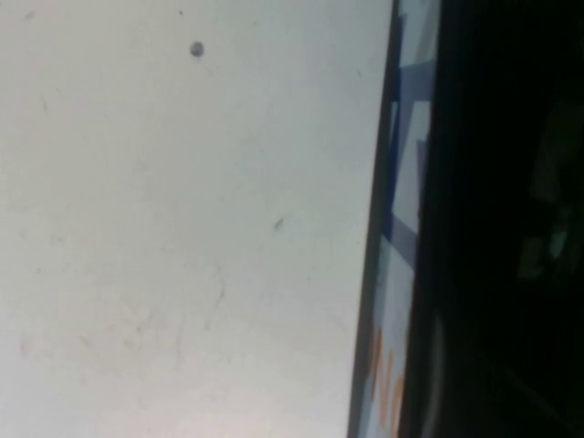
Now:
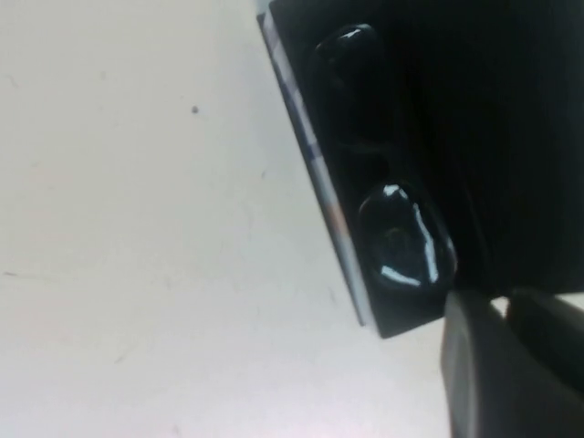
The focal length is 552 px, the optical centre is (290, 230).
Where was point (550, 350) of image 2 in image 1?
on the gripper
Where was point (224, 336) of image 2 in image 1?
out of view
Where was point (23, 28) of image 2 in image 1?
out of view
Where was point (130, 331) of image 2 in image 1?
out of view
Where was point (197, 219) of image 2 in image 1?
[121, 236]
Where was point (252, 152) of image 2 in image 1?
[267, 155]
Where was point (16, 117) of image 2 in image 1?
out of view
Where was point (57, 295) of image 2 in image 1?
out of view
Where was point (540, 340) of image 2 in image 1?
on the gripper
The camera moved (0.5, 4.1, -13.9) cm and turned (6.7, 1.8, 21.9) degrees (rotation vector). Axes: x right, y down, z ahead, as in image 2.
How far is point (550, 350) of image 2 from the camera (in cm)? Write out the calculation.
In image 1: it moves with the camera, so can't triangulate
Estimated depth ≈ 8.6 cm
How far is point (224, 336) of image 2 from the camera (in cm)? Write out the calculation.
In image 1: out of view, so can't triangulate
Estimated depth ≈ 28.9 cm
